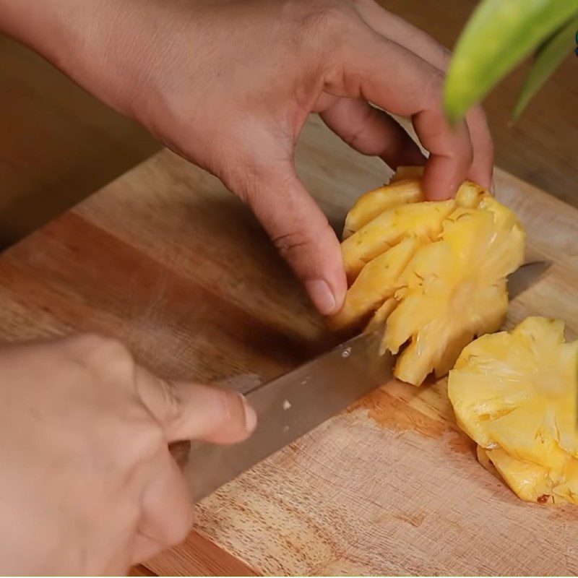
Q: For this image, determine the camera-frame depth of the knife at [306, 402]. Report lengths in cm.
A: 59.9 centimetres
